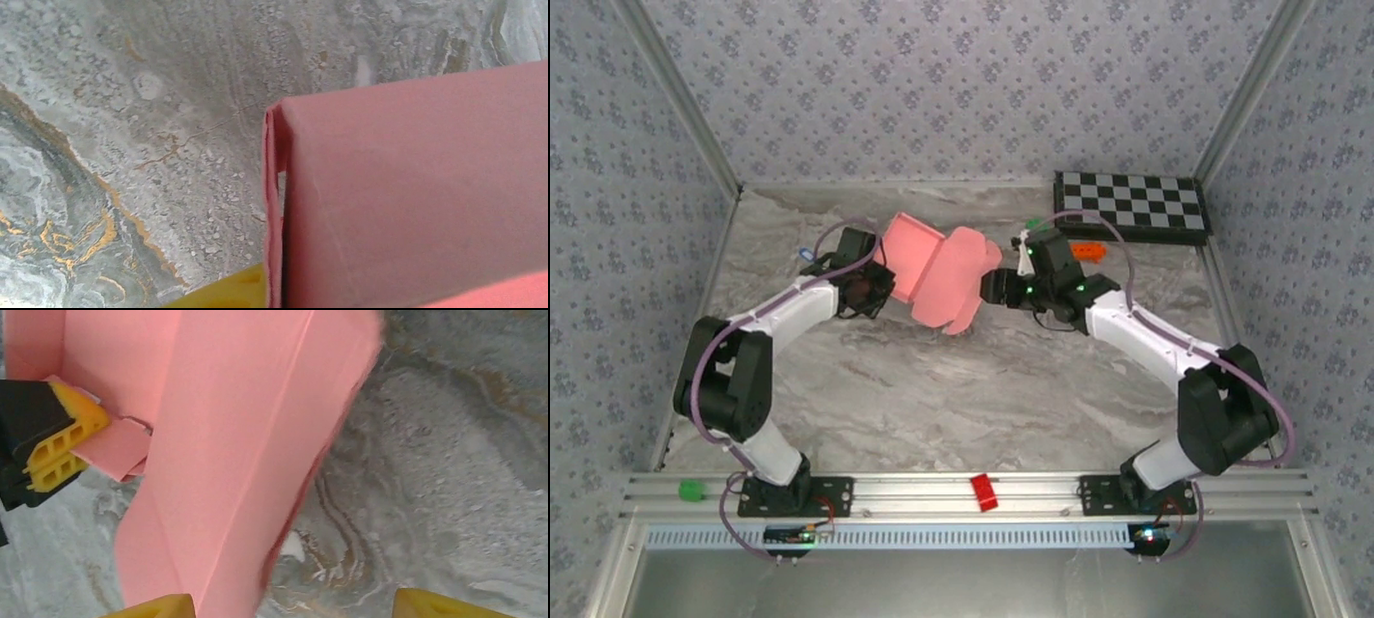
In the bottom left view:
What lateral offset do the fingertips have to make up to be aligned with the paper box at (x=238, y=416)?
1.9cm to the left
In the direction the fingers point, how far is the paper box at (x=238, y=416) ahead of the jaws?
6.4cm
